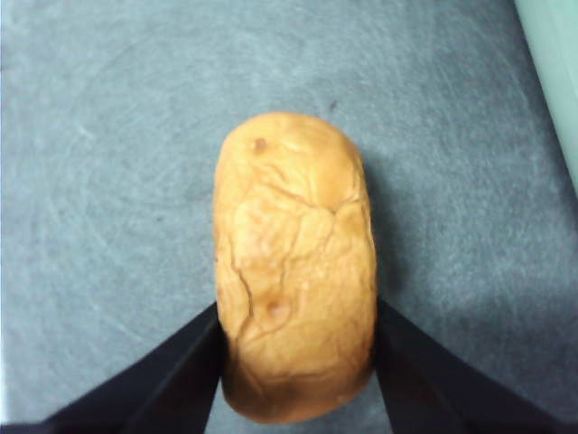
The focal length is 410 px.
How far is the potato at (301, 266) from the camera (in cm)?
10.7
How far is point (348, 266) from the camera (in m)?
0.102
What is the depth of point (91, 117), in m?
0.167
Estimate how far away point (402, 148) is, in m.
0.158
